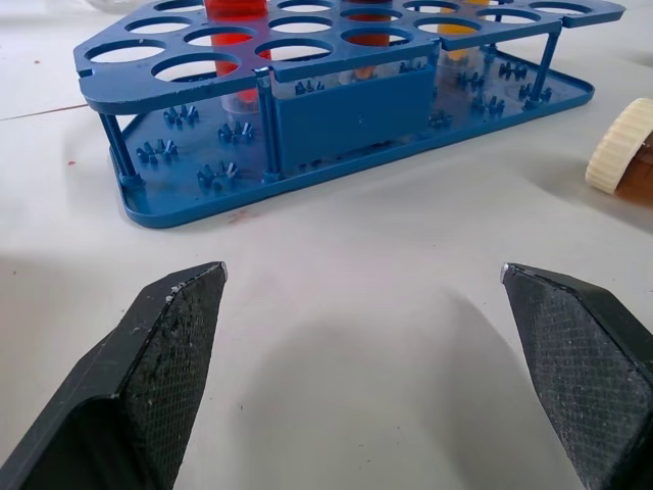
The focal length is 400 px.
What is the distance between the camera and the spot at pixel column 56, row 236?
5.5 inches
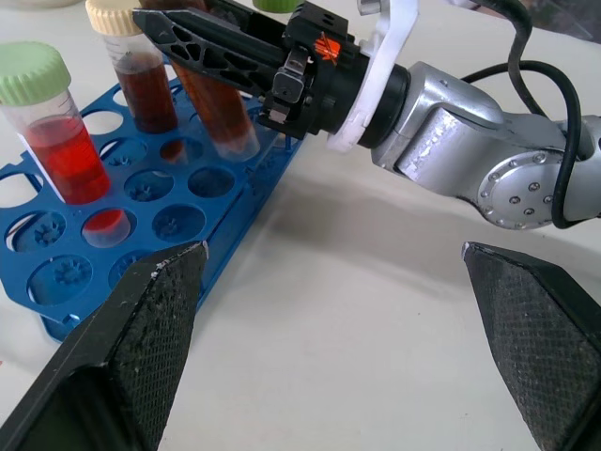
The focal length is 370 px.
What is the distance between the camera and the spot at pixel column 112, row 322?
2.4 inches
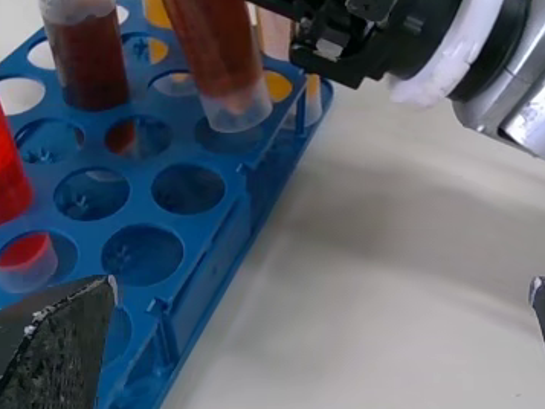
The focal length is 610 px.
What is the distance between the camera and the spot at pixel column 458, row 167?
12.1 inches
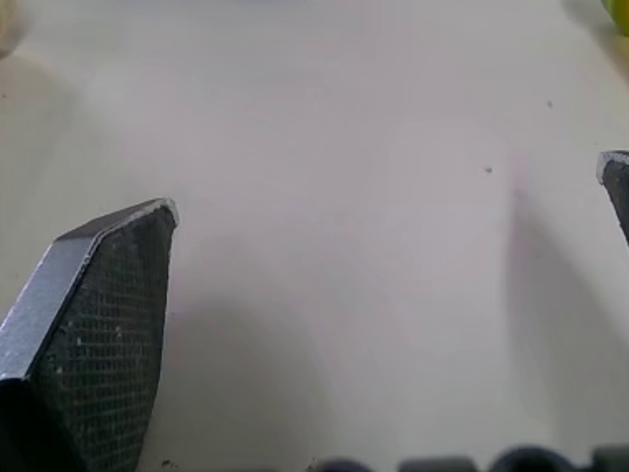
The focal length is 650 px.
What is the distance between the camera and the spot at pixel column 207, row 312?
4.4 inches
